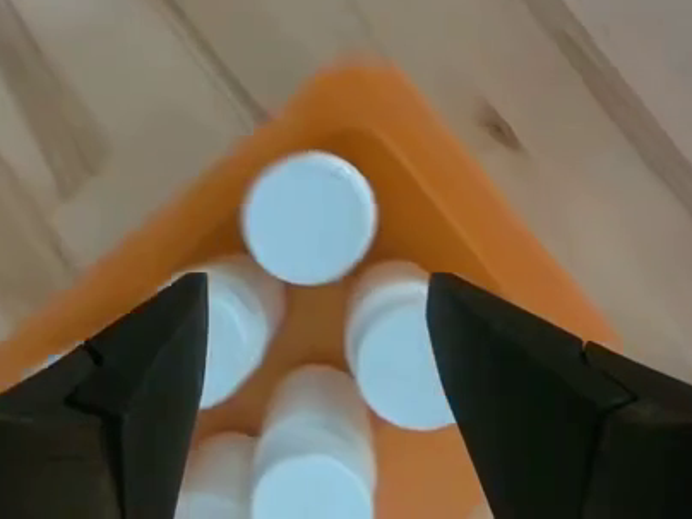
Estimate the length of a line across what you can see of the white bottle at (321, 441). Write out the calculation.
True span ≈ 3.5 cm
Edge pixels: (261, 441), (370, 441)
Apparent span = 370 - 261 = 109 px
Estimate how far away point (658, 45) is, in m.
0.208
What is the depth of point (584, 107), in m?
0.212
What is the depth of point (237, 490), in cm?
19.0
